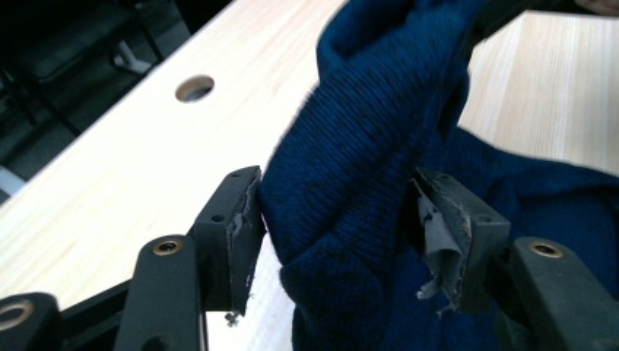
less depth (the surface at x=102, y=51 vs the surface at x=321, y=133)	surface at x=321, y=133
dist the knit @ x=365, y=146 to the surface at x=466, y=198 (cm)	3
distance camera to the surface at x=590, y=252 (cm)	21
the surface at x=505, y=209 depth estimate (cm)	23
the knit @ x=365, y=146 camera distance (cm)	9
